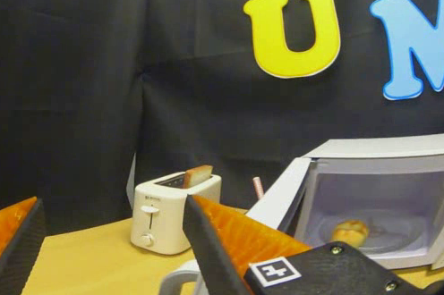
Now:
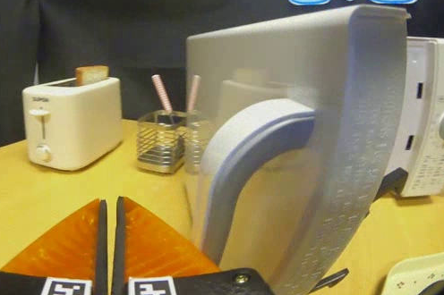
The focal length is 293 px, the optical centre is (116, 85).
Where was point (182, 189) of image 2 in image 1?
hidden
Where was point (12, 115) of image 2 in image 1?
[111, 197]
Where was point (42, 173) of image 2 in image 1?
[142, 254]
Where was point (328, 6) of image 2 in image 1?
[419, 101]
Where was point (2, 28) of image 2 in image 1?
[107, 110]
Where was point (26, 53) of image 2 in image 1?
[127, 137]
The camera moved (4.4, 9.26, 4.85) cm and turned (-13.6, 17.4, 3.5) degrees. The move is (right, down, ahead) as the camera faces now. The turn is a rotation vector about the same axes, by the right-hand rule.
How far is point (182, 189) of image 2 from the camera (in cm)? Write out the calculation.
Same point in image 1: hidden, so can't triangulate
Depth by eye: about 41.0 cm
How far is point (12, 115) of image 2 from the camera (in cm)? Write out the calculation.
Same point in image 1: (111, 197)
Lens distortion: too large to triangulate
Depth by eye: about 97.2 cm
